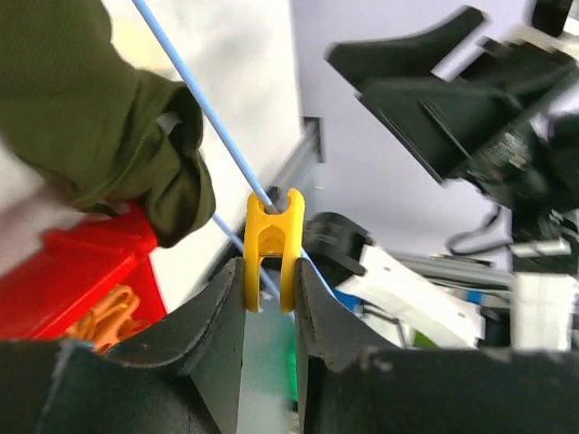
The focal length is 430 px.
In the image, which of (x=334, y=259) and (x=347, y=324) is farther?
(x=334, y=259)

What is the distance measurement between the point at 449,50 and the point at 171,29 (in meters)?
0.232

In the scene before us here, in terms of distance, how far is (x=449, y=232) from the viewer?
82.4 centimetres

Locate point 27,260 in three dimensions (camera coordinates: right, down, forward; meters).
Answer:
(-0.165, 0.027, 0.264)

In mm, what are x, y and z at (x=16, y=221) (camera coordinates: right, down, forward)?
(-167, 3, 257)

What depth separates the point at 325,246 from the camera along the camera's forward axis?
485mm

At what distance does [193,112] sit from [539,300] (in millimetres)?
374

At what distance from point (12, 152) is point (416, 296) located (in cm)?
43.6

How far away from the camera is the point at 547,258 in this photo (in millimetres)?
375

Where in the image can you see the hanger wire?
(193,89)

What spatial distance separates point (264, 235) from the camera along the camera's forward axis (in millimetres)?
156

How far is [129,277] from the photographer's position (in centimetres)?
31.0

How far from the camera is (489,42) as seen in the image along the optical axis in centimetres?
30.5

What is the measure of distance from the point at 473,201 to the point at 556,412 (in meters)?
0.799

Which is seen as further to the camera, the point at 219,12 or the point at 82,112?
the point at 219,12

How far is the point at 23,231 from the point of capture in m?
0.262

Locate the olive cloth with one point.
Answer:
[63,93]

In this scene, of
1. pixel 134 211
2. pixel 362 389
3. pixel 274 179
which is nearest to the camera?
pixel 362 389

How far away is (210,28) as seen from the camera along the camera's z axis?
0.421 metres
